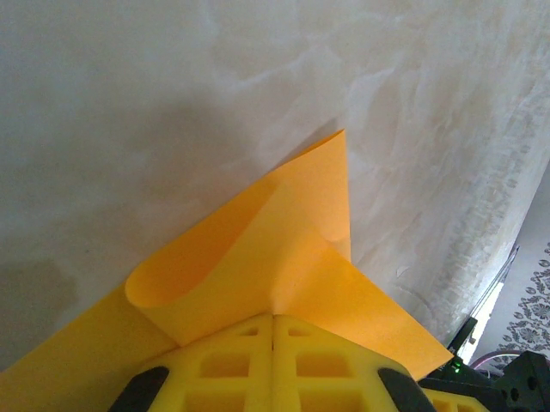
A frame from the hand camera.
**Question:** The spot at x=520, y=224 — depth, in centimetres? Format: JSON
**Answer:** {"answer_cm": 48.3}

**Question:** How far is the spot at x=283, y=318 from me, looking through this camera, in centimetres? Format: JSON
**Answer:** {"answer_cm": 9.0}

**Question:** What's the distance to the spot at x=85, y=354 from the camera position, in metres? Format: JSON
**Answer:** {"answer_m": 0.056}

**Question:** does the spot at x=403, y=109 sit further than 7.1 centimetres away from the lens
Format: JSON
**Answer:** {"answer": true}

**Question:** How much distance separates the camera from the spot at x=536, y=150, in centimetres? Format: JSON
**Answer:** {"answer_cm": 34.2}

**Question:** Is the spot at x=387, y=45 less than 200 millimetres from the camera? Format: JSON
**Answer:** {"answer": true}

